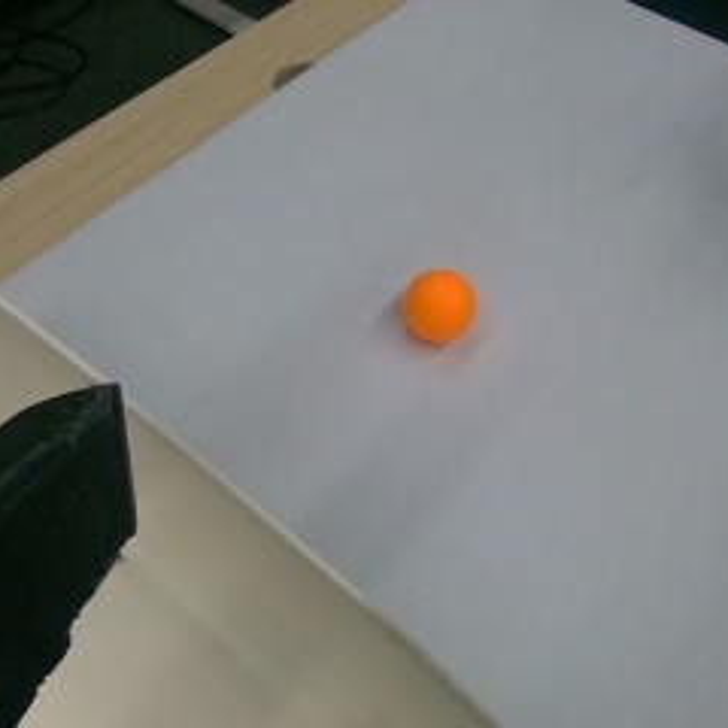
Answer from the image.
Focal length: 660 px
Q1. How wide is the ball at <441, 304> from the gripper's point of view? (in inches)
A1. 1.7 inches

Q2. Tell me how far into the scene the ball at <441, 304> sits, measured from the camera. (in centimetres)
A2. 34.9 centimetres

